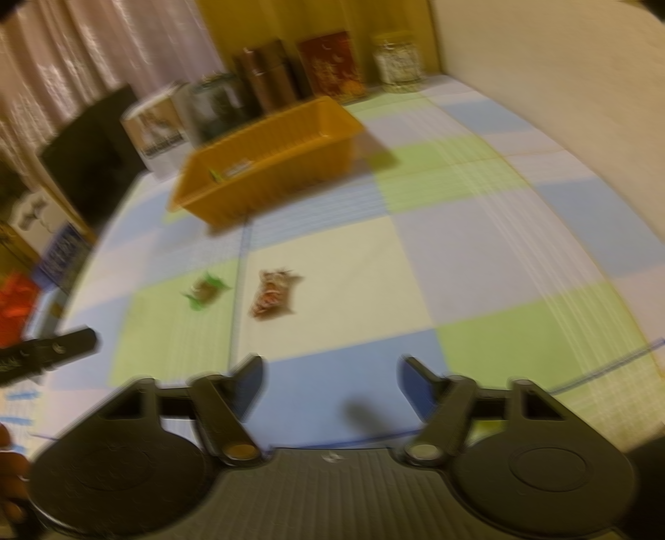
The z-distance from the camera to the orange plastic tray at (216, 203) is 39 cm.
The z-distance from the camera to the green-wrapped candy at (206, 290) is 32 cm.
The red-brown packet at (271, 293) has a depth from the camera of 28 cm.
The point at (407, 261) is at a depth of 28 cm.
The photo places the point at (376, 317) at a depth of 25 cm.
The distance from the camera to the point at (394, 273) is 28 cm.
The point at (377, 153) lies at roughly 42 cm from the camera.
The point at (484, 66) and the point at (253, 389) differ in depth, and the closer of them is the point at (253, 389).
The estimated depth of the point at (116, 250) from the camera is 48 cm.
